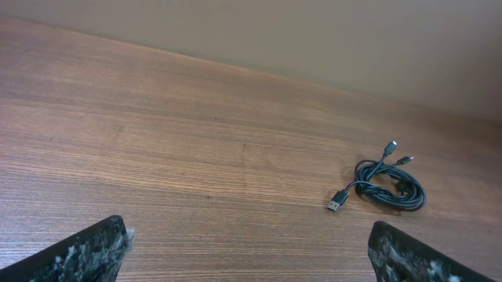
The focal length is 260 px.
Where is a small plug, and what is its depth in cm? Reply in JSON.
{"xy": [340, 197], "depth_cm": 32.7}
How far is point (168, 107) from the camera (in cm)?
40.1
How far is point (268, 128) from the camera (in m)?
0.432
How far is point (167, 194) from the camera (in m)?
0.278
